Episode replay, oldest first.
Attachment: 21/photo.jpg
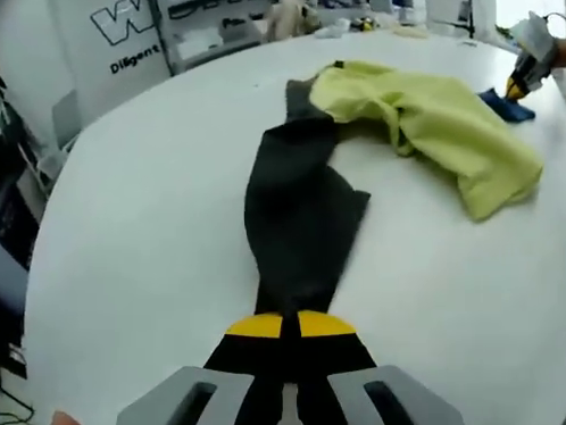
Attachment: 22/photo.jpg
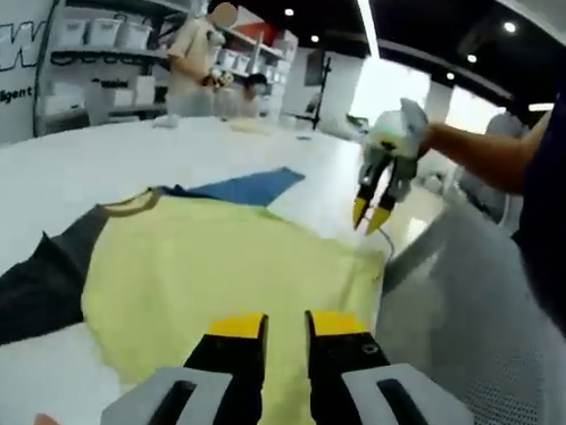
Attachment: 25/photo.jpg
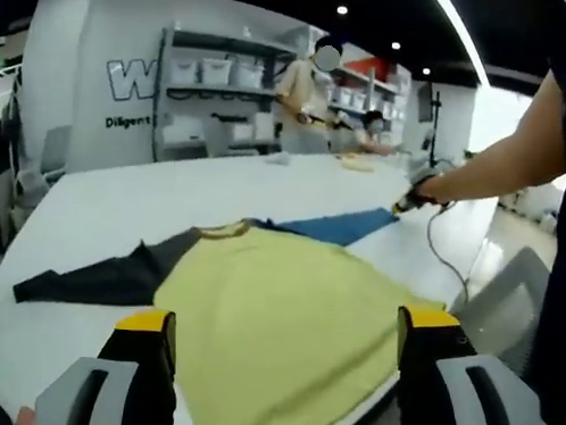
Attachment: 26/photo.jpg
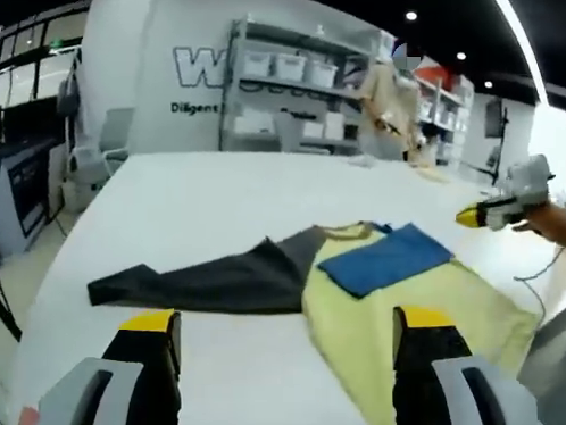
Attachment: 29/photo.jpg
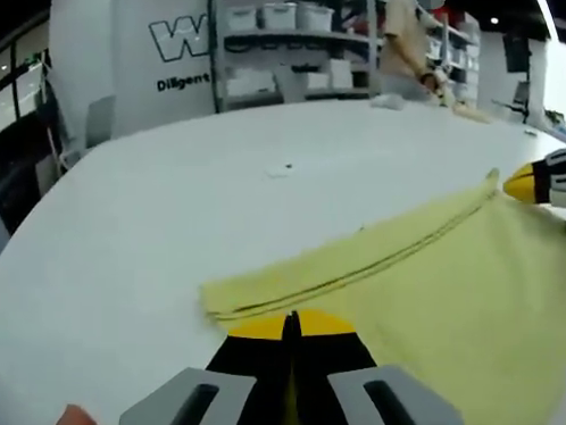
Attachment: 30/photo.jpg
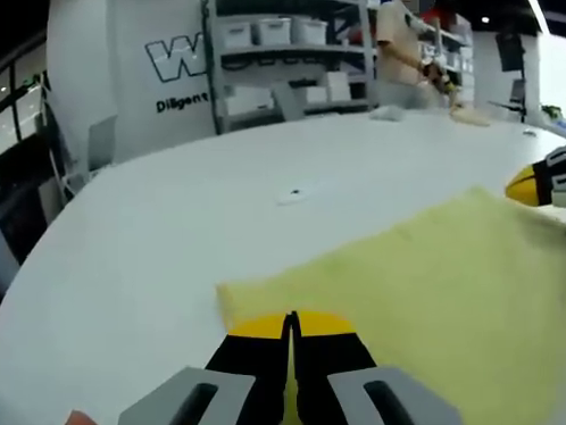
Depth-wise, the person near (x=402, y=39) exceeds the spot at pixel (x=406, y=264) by 84.3 cm.
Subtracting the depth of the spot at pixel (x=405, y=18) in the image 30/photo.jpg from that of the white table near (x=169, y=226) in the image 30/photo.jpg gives -67.8 cm.
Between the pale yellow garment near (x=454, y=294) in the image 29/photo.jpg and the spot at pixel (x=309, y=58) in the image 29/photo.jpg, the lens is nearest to the pale yellow garment near (x=454, y=294) in the image 29/photo.jpg.
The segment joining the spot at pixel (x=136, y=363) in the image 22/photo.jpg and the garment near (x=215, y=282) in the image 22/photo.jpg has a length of 13.5 cm.
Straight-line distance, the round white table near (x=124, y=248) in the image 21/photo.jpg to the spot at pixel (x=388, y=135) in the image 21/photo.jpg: 28.5 cm.
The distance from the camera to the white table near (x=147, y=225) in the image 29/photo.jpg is 22.2 cm.
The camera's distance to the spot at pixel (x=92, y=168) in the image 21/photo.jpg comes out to 33.5 cm.
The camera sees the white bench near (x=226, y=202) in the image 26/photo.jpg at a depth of 54.2 cm.
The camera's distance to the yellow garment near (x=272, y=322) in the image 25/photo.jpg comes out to 28.3 cm.
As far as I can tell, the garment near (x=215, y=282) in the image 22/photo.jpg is 26.6 cm from the camera.
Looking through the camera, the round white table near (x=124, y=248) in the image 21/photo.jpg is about 18.6 cm away.
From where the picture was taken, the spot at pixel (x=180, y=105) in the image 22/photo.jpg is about 130.0 cm away.
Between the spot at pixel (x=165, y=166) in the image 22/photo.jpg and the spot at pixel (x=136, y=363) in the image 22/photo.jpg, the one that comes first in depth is the spot at pixel (x=136, y=363) in the image 22/photo.jpg.
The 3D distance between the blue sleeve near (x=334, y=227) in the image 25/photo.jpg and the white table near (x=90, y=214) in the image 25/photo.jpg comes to 62.4 cm.
